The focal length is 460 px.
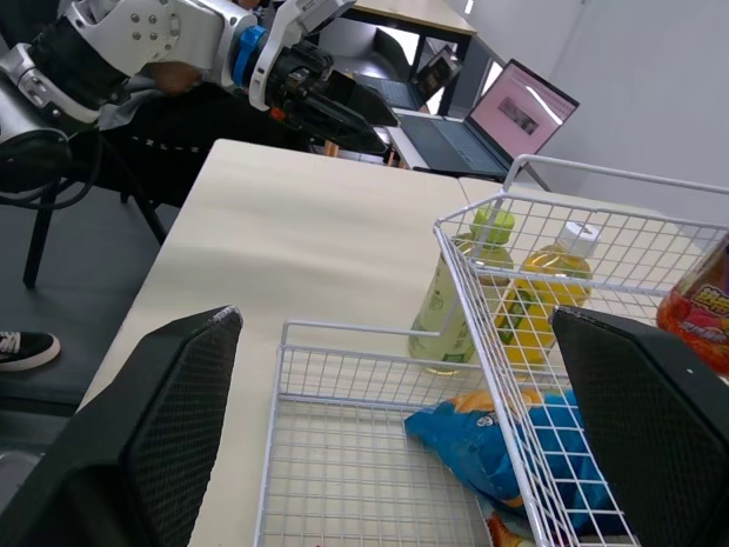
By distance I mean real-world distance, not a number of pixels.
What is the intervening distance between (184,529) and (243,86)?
1.198 ft

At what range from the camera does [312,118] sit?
366 millimetres

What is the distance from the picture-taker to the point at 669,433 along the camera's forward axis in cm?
6.5

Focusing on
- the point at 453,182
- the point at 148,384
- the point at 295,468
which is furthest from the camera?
the point at 453,182

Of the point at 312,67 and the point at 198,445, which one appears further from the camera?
the point at 312,67

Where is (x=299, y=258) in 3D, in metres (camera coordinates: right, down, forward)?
(-0.069, -0.016, 0.491)

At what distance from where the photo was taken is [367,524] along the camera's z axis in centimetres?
28.6

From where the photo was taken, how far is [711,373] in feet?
0.218

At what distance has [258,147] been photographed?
0.681 m

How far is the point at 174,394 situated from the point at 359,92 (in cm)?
38.5

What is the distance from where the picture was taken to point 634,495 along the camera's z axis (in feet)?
0.240

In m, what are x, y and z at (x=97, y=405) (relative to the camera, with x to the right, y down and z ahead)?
(-0.036, 0.018, 0.062)

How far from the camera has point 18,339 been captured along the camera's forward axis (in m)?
1.073

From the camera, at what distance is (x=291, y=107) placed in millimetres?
368

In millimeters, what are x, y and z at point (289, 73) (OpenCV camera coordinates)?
(-58, -154, 354)

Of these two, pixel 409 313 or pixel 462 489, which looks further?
pixel 409 313

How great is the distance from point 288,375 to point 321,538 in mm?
123

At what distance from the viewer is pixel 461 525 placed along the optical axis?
294 millimetres

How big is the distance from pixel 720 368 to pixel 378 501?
21.1cm

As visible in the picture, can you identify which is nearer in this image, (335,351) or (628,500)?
(628,500)

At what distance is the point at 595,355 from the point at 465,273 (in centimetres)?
18.2

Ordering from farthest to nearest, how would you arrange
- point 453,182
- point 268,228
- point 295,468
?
point 453,182 > point 268,228 > point 295,468

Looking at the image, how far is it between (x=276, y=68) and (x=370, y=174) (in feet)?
1.114
